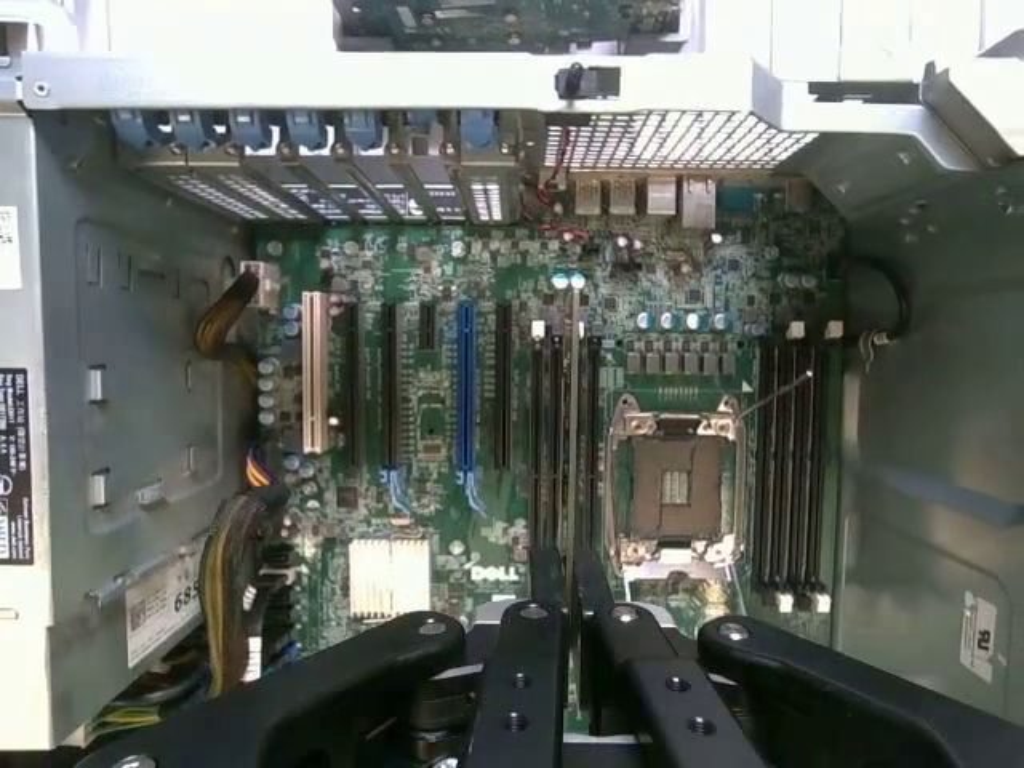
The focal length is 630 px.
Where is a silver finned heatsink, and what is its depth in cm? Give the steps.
Position in the image: (389, 576)
Opposite edges: (349, 578), (429, 578)
Size in the image = 429 − 349 = 80 px
Real size ≈ 4.5 cm
Distance = focal length × real size / size in the image = 630 × 4.5 / 80 = 35.4 cm
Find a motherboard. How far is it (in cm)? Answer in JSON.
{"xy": [527, 479], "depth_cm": 34.9}
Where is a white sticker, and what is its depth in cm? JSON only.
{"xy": [165, 605], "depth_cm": 27.7}
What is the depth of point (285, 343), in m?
0.346
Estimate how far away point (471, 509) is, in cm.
35.0
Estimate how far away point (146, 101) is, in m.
0.191
